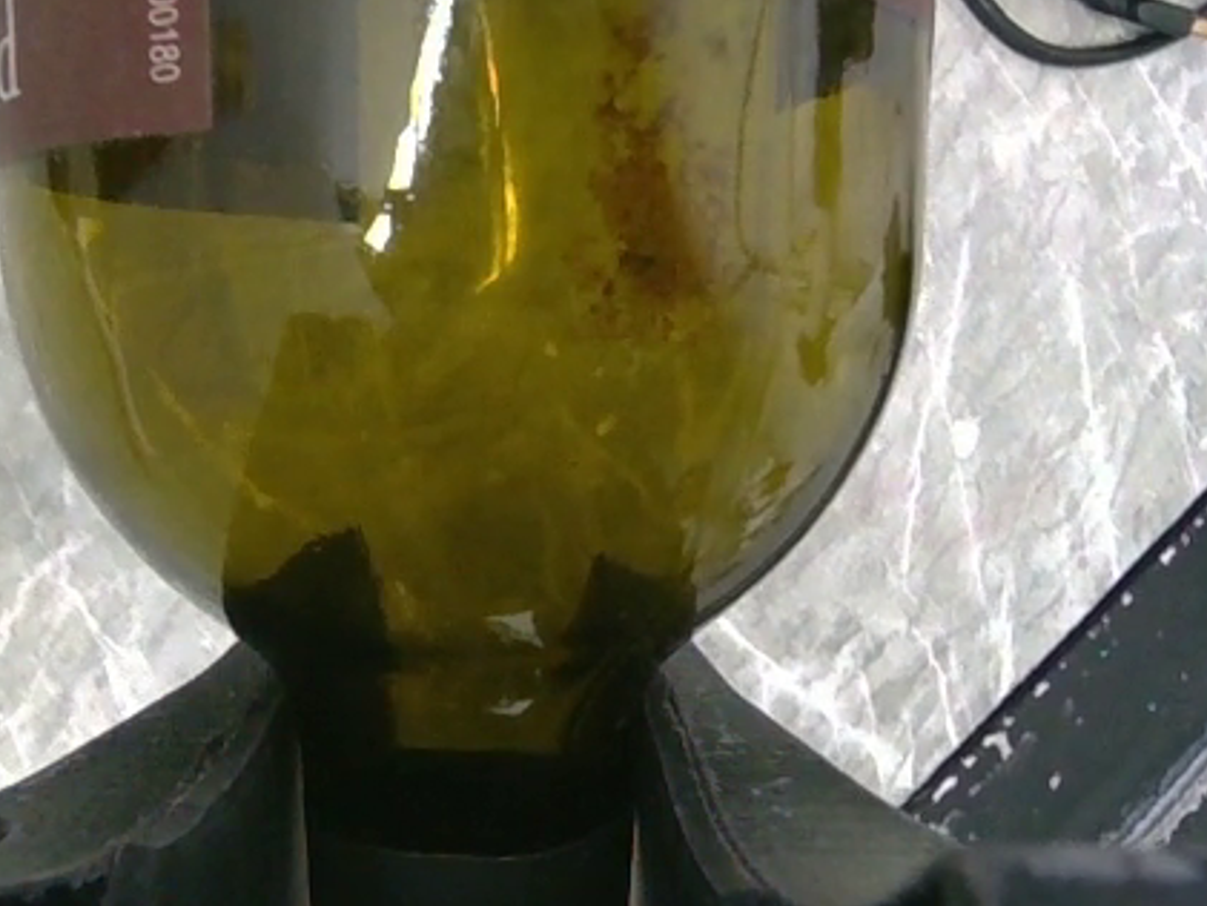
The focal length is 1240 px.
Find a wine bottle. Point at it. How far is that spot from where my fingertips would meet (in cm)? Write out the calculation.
Where the fingertips would meet: at (490, 612), depth ≈ 14.9 cm
Wine bottle: at (457, 73), depth ≈ 7.1 cm
Ahead = object depth − fingertip depth = 7.1 − 14.9 = -7.8 cm
Right of the fingertips ≈ 0.1 cm
Down from the fingertips ≈ -4.0 cm
Straight-line distance = √(ahead² + right² + down²) = √((-7.8)² + 0.1² + (-4.0)²) = 8.8 cm
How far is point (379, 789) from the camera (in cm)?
9.4
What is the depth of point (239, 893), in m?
0.087
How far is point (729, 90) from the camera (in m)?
0.076
